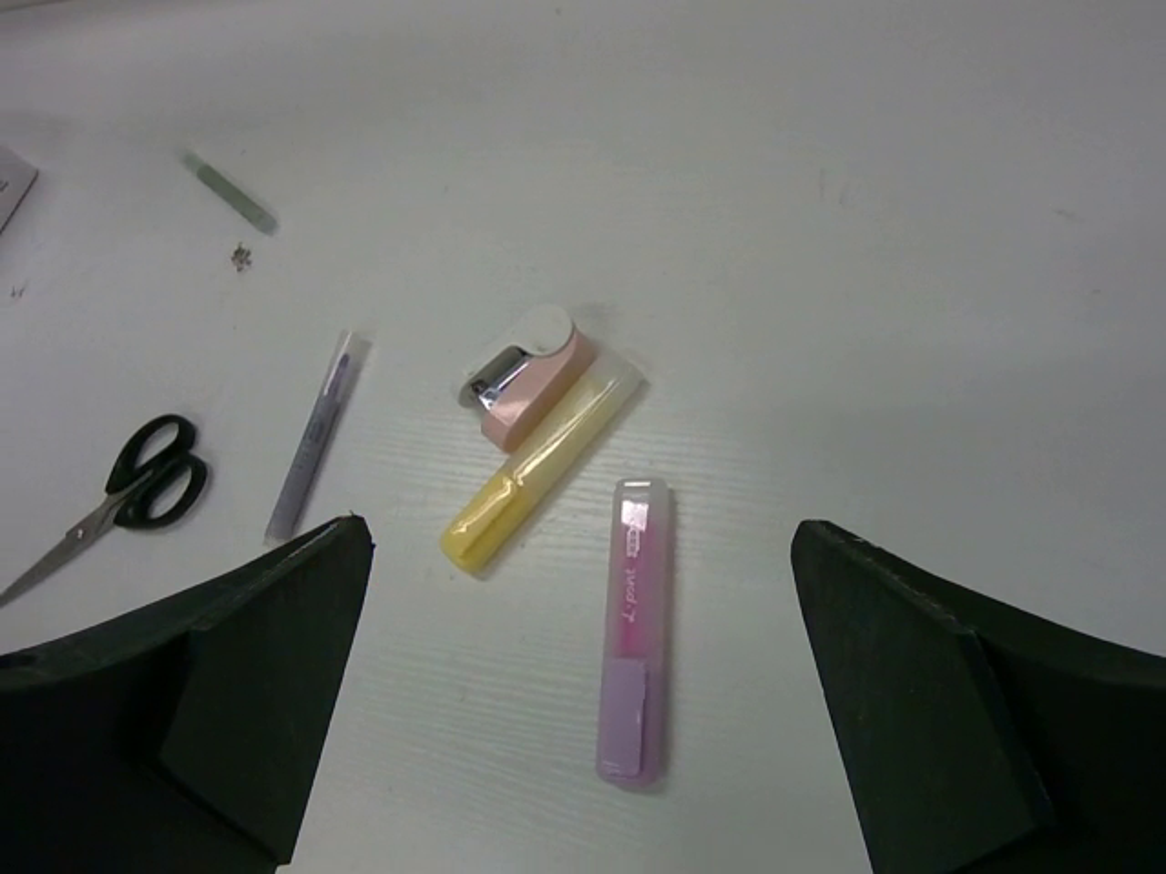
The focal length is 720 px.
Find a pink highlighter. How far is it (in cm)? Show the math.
Position in the image: (629, 751)
Opposite edges: (629, 787), (640, 480)
Span in the image = sqrt((640 - 629)^2 + (787 - 480)^2) = 307 px
Physical span ≈ 11.7 cm
Distance = focal length * physical span / span in the image = 720 * 11.7 / 307 = 27.4 cm
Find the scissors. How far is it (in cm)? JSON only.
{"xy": [135, 487], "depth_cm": 39.4}
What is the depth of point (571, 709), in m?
0.286
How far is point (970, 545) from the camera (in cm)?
26.1
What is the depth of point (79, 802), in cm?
6.5
